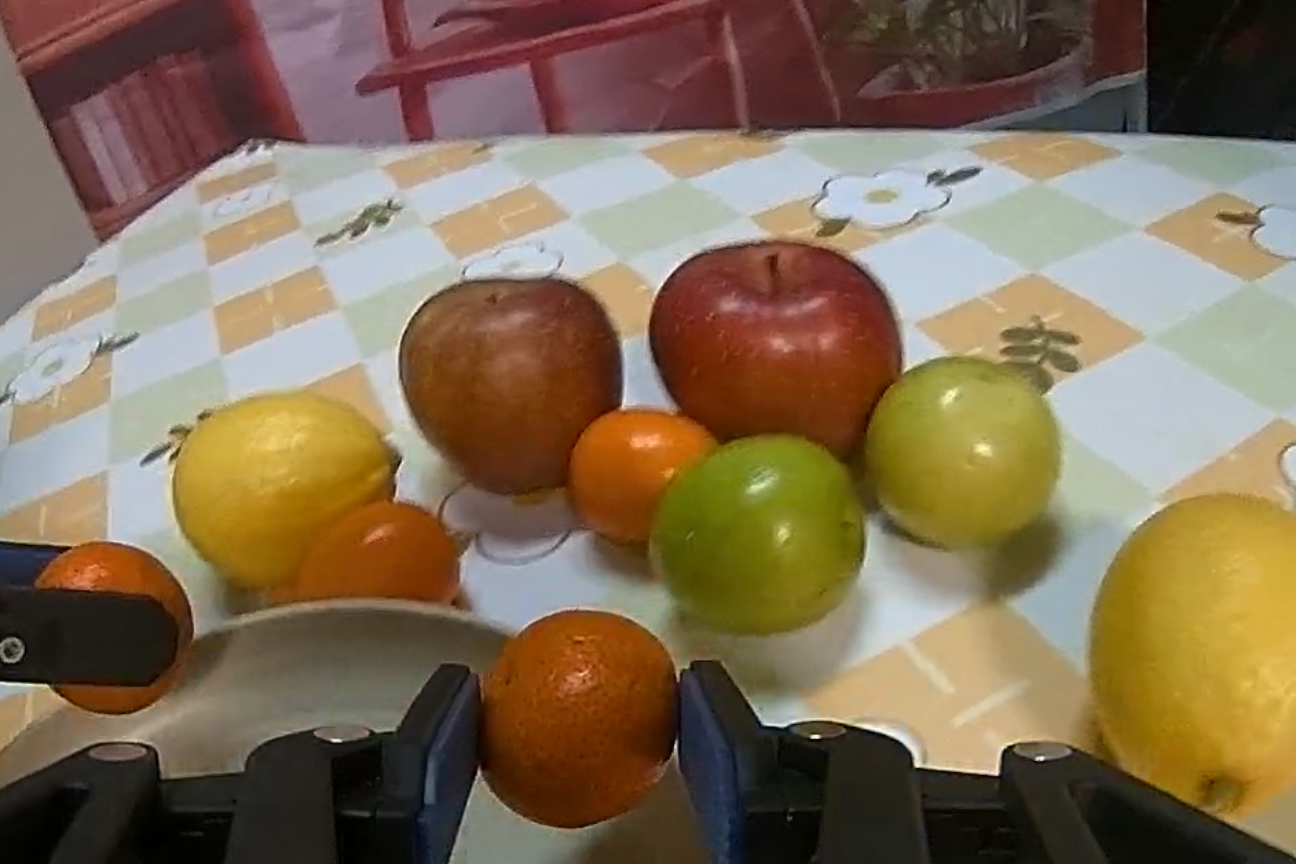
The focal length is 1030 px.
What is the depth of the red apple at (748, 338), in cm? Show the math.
Real size: about 6.7 cm
Endpoints: (649, 323), (902, 362)
Apparent size = sqrt((902 - 649)^2 + (362 - 323)^2) = 256 px
Distance from the camera = focal length * real size / apparent size = 1030 * 6.7 / 256 = 27.0 cm
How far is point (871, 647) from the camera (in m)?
0.23
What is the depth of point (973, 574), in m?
0.24
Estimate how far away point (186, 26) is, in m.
0.80
